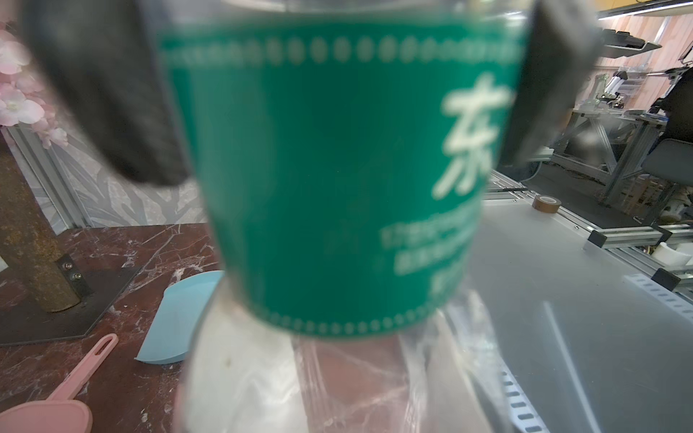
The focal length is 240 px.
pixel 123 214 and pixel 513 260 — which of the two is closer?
pixel 513 260

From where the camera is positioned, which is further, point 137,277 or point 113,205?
point 113,205

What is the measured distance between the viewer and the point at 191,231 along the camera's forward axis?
58.7 cm

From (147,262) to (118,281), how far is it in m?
0.055

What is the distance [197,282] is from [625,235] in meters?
0.932

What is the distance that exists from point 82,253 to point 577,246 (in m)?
1.099

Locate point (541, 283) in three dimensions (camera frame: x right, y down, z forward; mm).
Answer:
(370, 119, 455)

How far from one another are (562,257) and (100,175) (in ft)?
3.646

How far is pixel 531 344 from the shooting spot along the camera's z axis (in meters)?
0.350

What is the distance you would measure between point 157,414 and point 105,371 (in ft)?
0.349

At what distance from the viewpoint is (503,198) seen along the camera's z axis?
2.522 ft

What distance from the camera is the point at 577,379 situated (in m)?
0.313

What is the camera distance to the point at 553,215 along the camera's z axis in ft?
2.248

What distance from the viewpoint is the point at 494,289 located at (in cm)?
43.8

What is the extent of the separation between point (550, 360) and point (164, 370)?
0.520 metres

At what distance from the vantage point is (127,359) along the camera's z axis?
325mm

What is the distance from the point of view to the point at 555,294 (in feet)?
1.423

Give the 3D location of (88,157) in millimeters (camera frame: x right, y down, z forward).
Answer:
(-635, -136, 596)

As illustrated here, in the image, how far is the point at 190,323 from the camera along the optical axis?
36.9cm

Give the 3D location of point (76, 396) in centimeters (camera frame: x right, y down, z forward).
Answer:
(-32.1, 20.2, 28.8)

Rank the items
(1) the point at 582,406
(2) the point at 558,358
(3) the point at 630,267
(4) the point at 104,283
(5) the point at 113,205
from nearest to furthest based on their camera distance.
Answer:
(1) the point at 582,406, (2) the point at 558,358, (4) the point at 104,283, (3) the point at 630,267, (5) the point at 113,205

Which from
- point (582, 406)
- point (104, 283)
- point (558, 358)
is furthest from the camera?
point (104, 283)

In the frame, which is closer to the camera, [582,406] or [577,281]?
[582,406]
